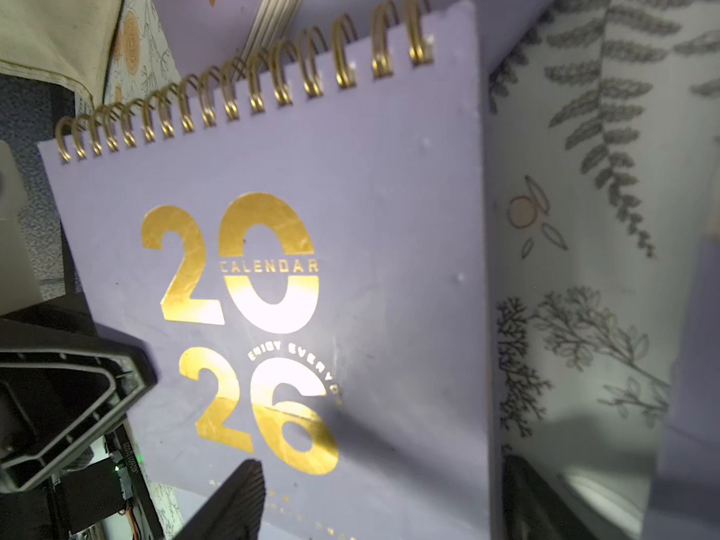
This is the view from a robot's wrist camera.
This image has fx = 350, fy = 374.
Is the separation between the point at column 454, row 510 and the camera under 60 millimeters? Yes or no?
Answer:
No.
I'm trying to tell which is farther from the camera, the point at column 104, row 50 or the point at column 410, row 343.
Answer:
The point at column 104, row 50.
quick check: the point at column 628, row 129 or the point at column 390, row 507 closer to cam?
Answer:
The point at column 628, row 129.
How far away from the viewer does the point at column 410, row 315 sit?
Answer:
76 millimeters.
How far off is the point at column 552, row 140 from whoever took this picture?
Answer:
79 millimeters.
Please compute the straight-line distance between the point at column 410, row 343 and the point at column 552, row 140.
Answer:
55 millimeters.
